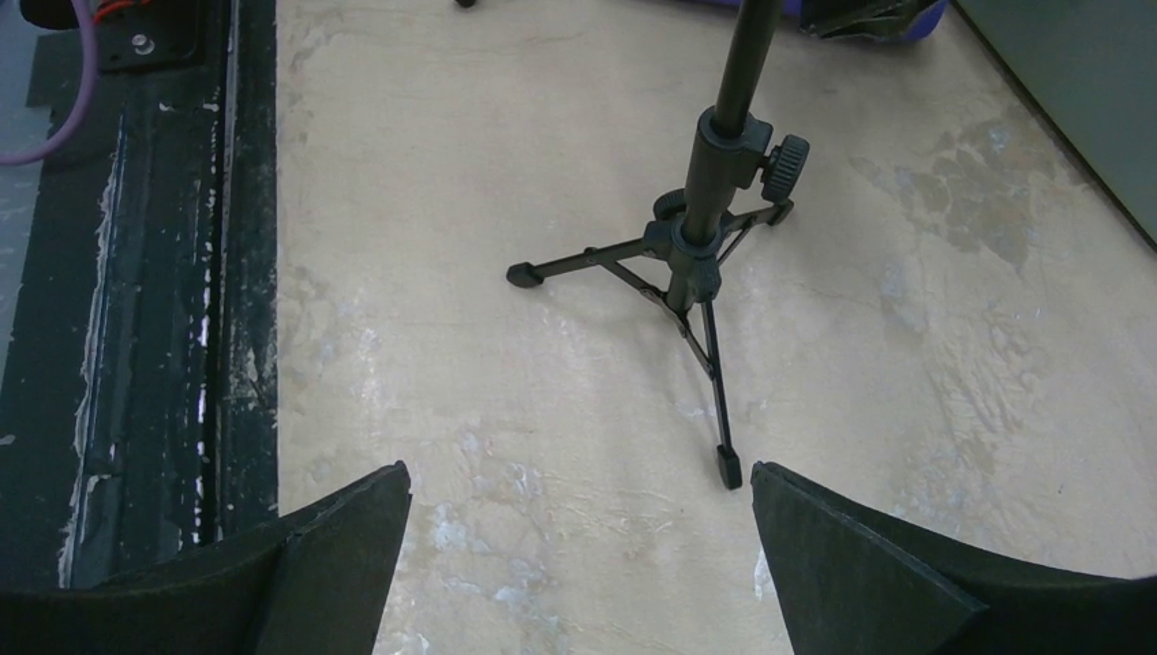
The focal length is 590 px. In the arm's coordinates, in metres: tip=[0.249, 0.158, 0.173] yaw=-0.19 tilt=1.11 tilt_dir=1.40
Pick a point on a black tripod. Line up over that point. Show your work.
Black tripod: at (688, 231)
Going straight down, the gripper lands at: (591, 526)
Offset right in the image ≈ 0.043 m
Offset up in the image ≈ 0.109 m
Image right, in the arm's axes = (cos(yaw), sin(yaw)) = (cos(-0.19), sin(-0.19)) = (0.982, -0.189)
Image up, in the arm's axes = (-sin(yaw), cos(yaw)) = (0.189, 0.982)
Move = offset right × image right + offset up × image up = 0.043 × (0.982, -0.189) + 0.109 × (0.189, 0.982) = (0.063, 0.099) m
New position = tip + move = (0.249, 0.158) + (0.063, 0.099) = (0.312, 0.257) m
Distance to move = √(0.063² + 0.099²) = 0.117 m
Lined up to begin with (within 0.02 m)? 0.117 ≥ 0.02, so no
